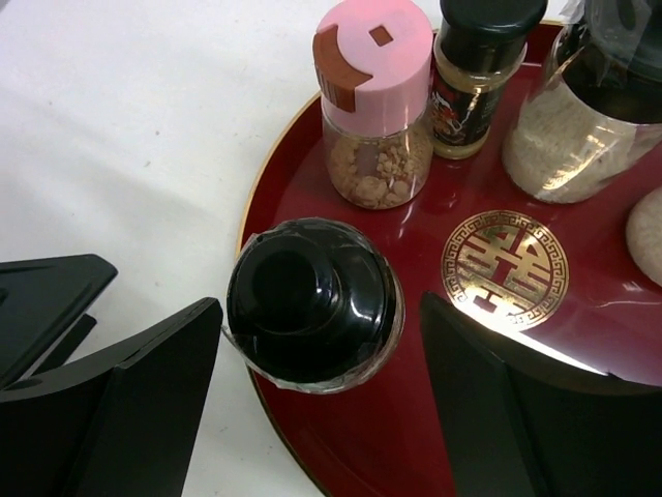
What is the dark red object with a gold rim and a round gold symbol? It is a round serving tray.
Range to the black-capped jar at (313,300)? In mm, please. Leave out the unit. 99
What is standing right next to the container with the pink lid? A small bottle with a black cap and a dark label is right next to it.
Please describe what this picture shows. A gripper is positioned around a black-topped container on a red tray that also holds several other seasoning containers, all on a white surface.
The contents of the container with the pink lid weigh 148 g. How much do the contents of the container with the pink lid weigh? 148 g
